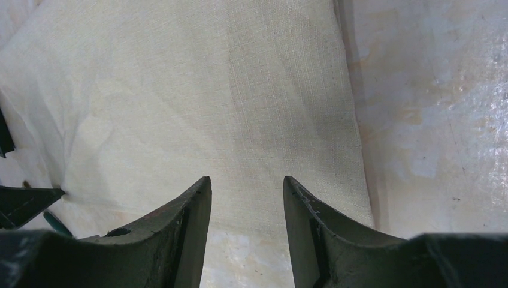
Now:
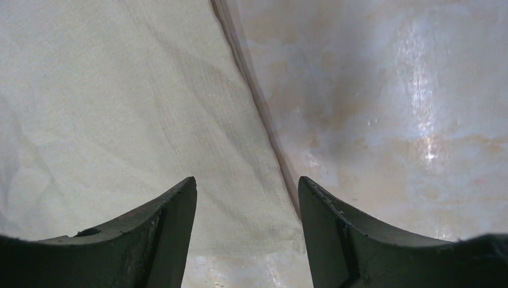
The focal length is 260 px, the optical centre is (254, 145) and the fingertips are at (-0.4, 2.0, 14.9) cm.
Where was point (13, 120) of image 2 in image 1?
[90, 68]
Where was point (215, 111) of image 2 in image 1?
[296, 71]
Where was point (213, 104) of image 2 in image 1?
[294, 62]
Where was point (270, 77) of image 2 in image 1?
[372, 29]
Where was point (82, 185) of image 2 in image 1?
[139, 140]
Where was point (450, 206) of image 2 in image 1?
out of view
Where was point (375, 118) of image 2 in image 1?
out of view
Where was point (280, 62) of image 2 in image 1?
[389, 10]
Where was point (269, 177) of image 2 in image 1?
[345, 156]
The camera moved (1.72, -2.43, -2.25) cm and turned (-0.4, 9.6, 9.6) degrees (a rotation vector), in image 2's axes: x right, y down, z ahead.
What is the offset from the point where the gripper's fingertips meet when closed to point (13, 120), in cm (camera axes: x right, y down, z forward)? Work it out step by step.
Match in image 1: (90, 68)
Lens distortion: small
Corrected for the turn = (90, 68) rotated by (0.4, -9.6, -9.6) degrees = (8, 92)
Disparity in y = 92 - 120 = -28 px
Pixels from centre = 92 - 145 = -53 px
Depth = (focal length * move down - pixels from centre * move ahead) / disparity = (260 * (-2.43) - (-53) * (-2.25)) / (-28) = (-631.8 - 119.25) / (-28) = -751.05 / (-28) = 26.8 cm
Right of the camera ≈ -25.2 cm
Down from the camera ≈ -2.6 cm
Offset = (right, down, depth) - fingertips = (-25.2, -2.6, 26.8) - (-0.4, 2.0, 14.9) = (-24.8, -4.6, 11.9) cm
Would closing now pinch that exact spot? no
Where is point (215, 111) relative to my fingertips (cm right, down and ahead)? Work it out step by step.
Match in image 1: (296, 71)
Lens distortion: small
Corrected for the turn = (296, 71) rotated by (0.4, -9.6, -9.6) degrees = (239, 67)
Disparity in y = 67 - 111 = -44 px
Pixels from centre = 67 - 145 = -78 px
Depth = (focal length * move down - pixels from centre * move ahead) / disparity = (260 * (-2.43) - (-78) * (-2.25)) / (-44) = (-631.8 - 175.5) / (-44) = -807.3 / (-44) = 18.3 cm
Right of the camera = (x - centre x) * depth / focal length = (215 - 254) * 18.3 / 260 = -2.7 cm
Down from the camera = (y - centre y) * depth / focal length = (111 - 145) * 18.3 / 260 = -2.4 cm
Offset = (right, down, depth) - fingertips = (-2.7, -2.4, 18.3) - (-0.4, 2.0, 14.9) = (-2.3, -4.4, 3.4) cm
Would closing now pinch that exact spot? no
